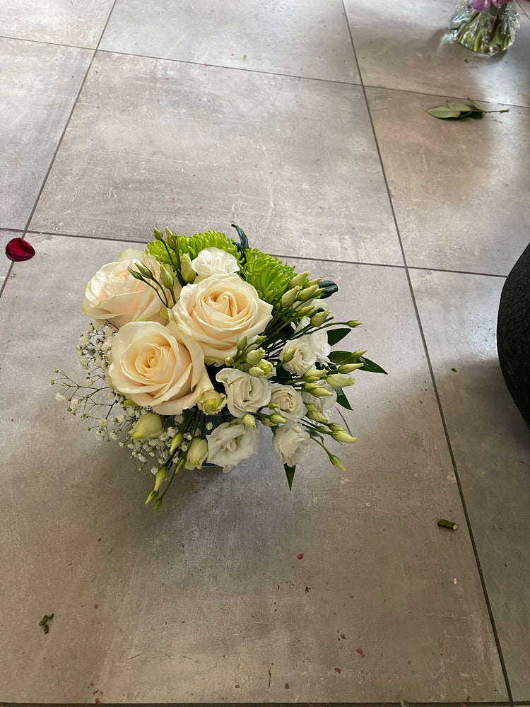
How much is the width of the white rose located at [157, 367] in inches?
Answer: 3.3 in
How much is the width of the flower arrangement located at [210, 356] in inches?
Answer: 10.3 in
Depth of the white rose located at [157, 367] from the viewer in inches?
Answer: 22.6 in
